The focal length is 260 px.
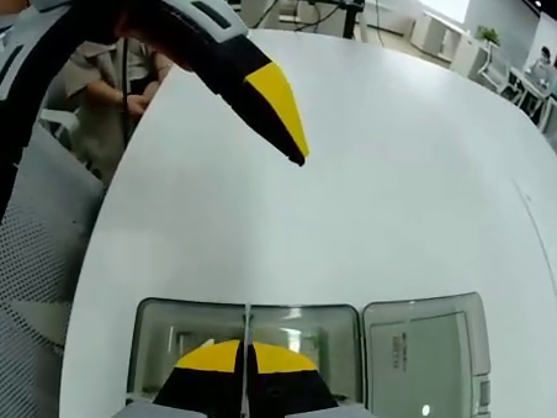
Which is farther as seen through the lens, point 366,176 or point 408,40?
point 408,40

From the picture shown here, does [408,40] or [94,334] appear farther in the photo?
[408,40]

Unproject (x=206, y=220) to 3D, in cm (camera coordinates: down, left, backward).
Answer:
(0.8, 5.7, -20.0)

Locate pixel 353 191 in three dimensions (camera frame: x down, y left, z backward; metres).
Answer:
(-0.016, -0.068, -0.233)

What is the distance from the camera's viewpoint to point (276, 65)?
11.0cm

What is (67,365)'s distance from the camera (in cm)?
11.4

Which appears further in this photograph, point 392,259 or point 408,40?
point 408,40

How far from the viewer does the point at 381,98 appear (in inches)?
14.03

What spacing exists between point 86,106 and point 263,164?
0.689m

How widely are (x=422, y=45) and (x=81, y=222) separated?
4826 millimetres

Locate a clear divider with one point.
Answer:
(245, 322)

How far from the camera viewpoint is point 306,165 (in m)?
0.246

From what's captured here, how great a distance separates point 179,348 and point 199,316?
0.043 m

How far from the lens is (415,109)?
356 millimetres

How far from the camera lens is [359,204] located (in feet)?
0.740

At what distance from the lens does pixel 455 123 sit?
35.8 centimetres

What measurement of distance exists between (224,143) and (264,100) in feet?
0.513

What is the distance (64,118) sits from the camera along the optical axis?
575 mm
